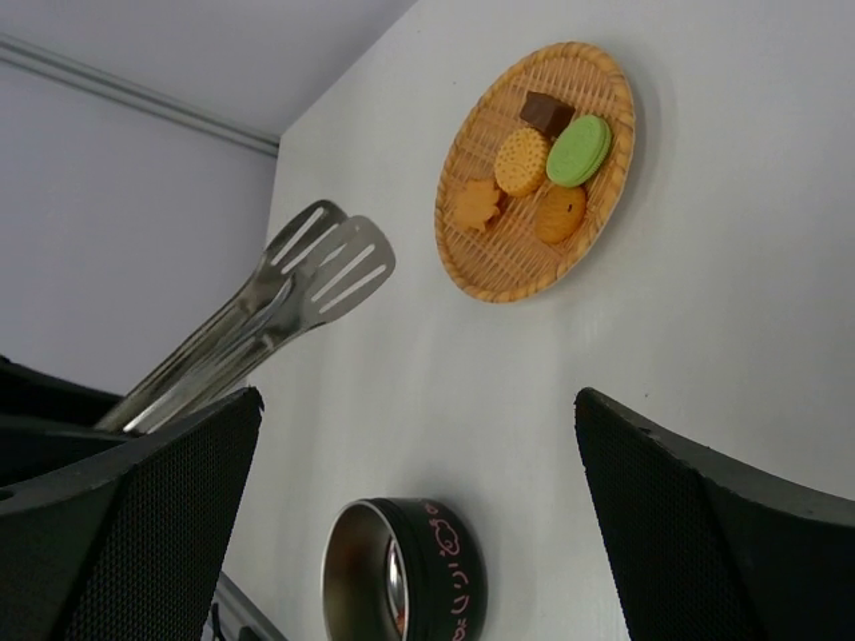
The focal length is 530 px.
Which vertical rule-of-thirds line is the green round nearer to: left or right?
a) right b) left
Answer: a) right
Do you disagree or agree: the gripper isn't to the left of the green round in the wrist camera image.
a) agree b) disagree
Answer: b) disagree
